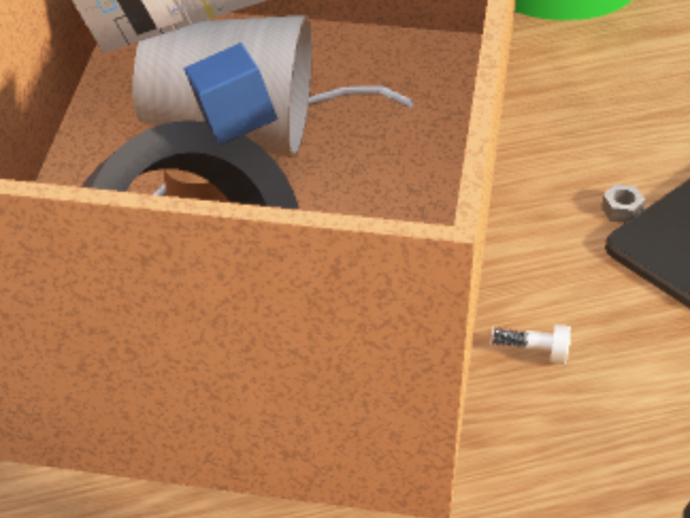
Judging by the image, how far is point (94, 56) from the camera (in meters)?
0.96

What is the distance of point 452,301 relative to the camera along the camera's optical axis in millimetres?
620

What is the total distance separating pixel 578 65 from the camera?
963 mm

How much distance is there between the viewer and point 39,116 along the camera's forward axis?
2.859ft

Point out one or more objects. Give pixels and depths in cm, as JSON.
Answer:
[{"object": "nut", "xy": [622, 203], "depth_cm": 87.1}, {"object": "block", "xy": [231, 92], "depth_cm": 71.7}]

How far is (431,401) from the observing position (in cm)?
66.1

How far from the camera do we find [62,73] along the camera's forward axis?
90.7 centimetres

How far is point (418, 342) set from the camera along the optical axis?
0.64 meters

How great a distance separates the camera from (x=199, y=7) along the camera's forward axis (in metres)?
0.83

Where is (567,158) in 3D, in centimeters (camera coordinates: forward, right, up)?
(89.9, 12.5, 5.6)
